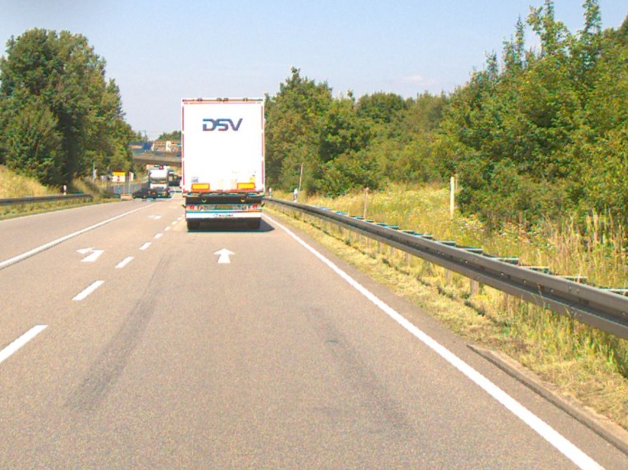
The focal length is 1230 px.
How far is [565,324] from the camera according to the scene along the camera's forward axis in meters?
10.6

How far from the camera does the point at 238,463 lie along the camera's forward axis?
6660mm

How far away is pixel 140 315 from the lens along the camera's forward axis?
14105 millimetres

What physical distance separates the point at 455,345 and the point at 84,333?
3.71m

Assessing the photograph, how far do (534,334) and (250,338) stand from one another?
2756 millimetres

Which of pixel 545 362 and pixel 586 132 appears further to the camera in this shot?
pixel 586 132

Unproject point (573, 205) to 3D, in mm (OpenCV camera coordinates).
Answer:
(4746, -521, 22785)

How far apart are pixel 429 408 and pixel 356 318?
220 inches

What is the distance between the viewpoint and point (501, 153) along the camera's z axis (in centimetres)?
3294

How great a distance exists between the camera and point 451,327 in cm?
1325

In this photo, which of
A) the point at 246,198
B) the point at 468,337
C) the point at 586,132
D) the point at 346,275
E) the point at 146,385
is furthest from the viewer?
the point at 246,198

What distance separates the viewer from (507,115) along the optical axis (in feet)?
108

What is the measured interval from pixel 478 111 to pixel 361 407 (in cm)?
2652

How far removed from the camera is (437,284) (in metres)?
17.7

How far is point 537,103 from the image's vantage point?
27459mm

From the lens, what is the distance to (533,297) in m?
11.8

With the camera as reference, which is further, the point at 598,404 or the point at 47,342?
the point at 47,342

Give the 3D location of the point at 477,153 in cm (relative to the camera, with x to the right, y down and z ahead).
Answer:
(444, -213, 3379)

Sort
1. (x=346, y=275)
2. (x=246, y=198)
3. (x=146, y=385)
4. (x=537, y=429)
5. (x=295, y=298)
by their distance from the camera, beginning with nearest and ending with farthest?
(x=537, y=429), (x=146, y=385), (x=295, y=298), (x=346, y=275), (x=246, y=198)

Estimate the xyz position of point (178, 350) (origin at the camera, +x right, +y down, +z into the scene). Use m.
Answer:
(-1.23, 1.00, 11.16)

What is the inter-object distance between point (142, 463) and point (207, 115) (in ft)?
101

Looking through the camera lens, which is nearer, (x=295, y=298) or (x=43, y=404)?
(x=43, y=404)

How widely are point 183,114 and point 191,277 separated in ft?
59.0
